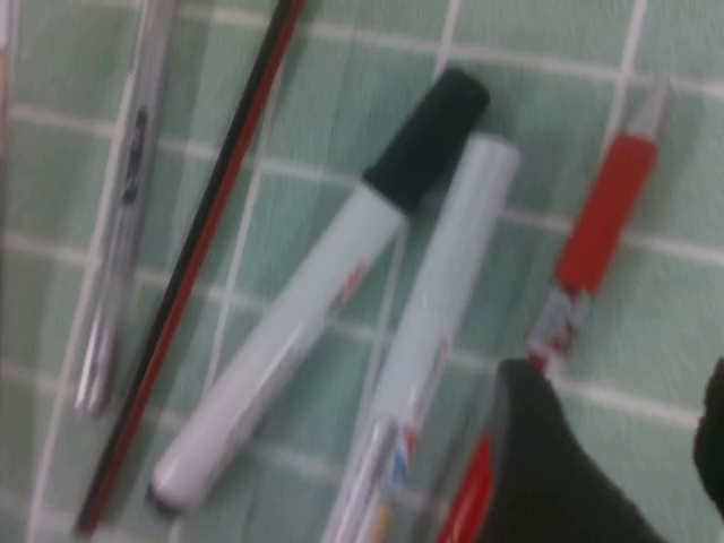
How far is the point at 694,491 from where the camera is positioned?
175 mm

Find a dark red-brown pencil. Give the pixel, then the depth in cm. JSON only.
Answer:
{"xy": [216, 216], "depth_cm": 20.9}

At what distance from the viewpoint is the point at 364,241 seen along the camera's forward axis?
183 mm

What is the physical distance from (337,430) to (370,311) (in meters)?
0.036

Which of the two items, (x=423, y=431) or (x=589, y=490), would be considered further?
(x=423, y=431)

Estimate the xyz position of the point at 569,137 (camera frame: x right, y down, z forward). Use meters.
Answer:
(0.058, -0.038, 0.185)

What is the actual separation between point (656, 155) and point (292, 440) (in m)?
0.126

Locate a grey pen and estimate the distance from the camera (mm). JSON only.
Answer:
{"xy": [126, 192], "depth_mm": 214}

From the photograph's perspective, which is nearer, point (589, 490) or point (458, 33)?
point (589, 490)

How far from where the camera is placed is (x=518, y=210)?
0.187 m

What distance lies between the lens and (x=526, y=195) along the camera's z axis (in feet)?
0.614

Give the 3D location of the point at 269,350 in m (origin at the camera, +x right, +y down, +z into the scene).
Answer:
(-0.023, 0.019, 0.186)

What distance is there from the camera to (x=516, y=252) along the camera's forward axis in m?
0.188

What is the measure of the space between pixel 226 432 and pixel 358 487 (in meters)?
0.039

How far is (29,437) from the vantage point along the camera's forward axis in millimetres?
222

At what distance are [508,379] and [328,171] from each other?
115 mm

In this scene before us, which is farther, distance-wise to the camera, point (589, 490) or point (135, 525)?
point (135, 525)

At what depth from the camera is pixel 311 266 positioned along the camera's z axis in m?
0.185

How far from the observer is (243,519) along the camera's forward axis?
0.205 m
